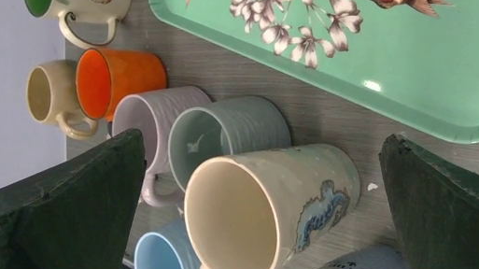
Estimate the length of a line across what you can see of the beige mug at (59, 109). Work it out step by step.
Actual size ≈ 11.0 cm
Edge pixels: (44, 64), (69, 136)
Size in the image = √((69 − 44)² + (136 − 64)²) = 76 px
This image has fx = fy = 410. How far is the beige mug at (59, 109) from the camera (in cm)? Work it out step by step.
Distance from the camera = focal length × actual size / size in the image = 410 × 11.0 / 76 = 59.3 cm
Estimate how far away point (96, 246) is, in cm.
10.7
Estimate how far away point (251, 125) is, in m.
0.380
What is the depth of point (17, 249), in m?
0.074
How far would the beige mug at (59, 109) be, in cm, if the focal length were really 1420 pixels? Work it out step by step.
Distance from the camera = focal length × actual size / size in the image = 1420 × 11.0 / 76 = 205.5 cm
